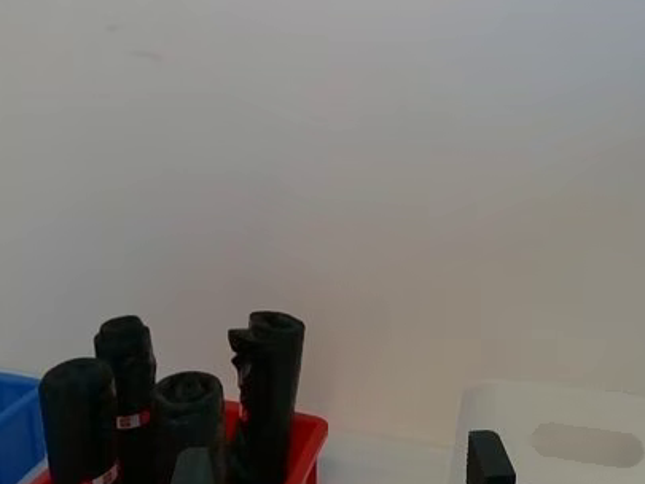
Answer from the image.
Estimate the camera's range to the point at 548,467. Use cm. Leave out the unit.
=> 47.5
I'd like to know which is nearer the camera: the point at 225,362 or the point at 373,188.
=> point at 373,188
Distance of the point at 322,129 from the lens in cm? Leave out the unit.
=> 53.7
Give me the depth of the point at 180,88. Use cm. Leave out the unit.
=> 56.4
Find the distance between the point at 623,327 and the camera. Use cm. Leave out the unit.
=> 51.0
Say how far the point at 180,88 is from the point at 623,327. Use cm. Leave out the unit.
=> 43.1
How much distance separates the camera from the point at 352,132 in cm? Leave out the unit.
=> 53.1
